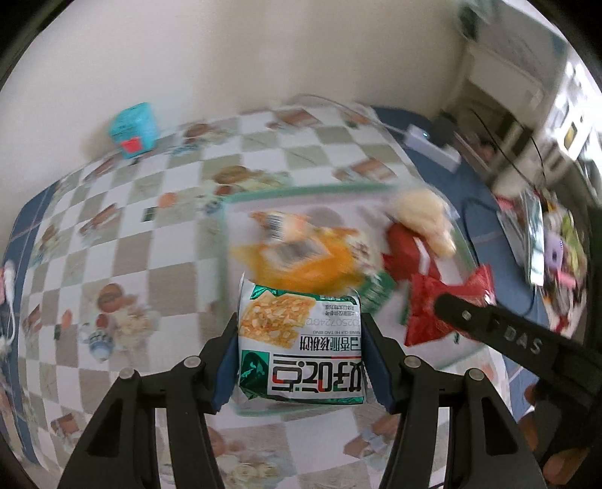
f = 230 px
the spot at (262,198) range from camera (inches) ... 10.6
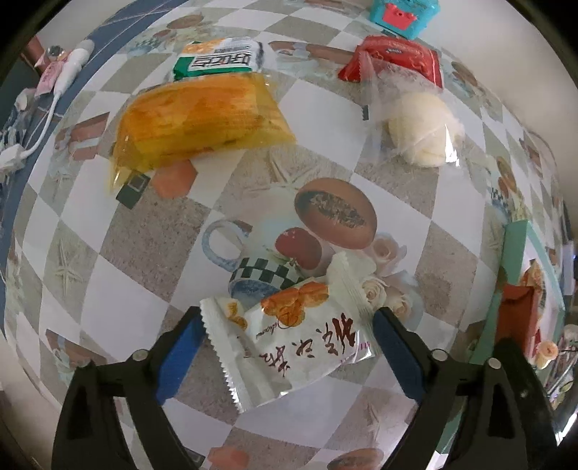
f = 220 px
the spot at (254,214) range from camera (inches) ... 4.9
